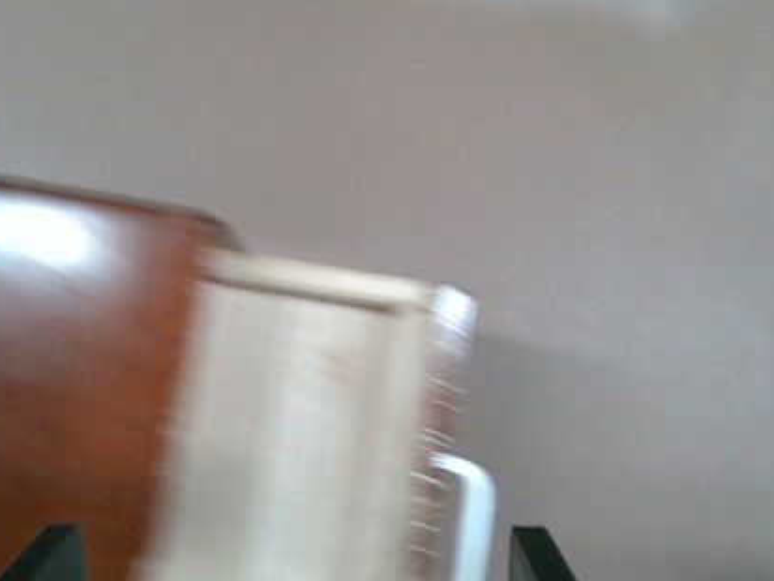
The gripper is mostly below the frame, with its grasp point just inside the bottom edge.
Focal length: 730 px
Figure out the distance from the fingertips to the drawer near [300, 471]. roughly 21.4 cm
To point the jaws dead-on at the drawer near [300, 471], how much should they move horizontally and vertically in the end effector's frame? left by 1.1 cm and down by 5.0 cm
